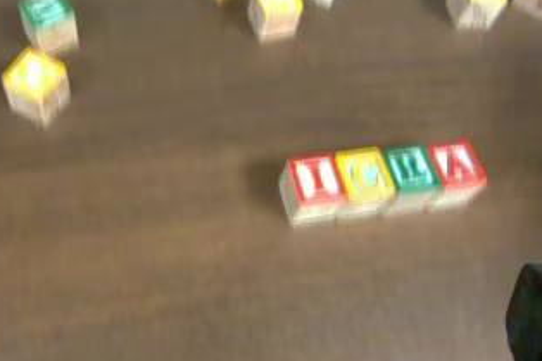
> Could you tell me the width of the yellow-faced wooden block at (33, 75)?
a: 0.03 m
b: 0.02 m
a
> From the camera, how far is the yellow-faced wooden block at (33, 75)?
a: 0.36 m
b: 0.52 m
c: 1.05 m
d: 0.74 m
a
